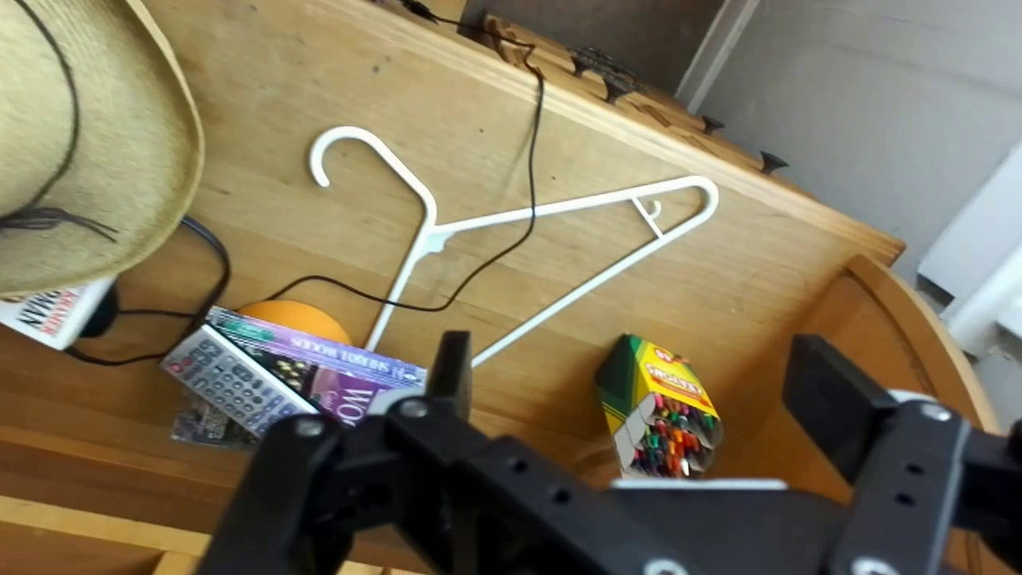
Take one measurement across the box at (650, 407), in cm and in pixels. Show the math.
Physical size ≈ 9.1 cm
Endpoints: (607, 420), (705, 393)
Apparent size = √((705 - 607)² + (420 - 393)²) = 102 px
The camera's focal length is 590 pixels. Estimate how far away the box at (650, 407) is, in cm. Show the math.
Distance = focal length × physical size / apparent size = 590 × 9.1 / 102 = 52.6 cm
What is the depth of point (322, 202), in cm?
45.9
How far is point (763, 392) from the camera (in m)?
0.582
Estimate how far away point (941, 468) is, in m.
0.091
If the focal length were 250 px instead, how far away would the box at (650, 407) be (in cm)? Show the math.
Distance = focal length × physical size / apparent size = 250 × 9.1 / 102 = 22.3 cm
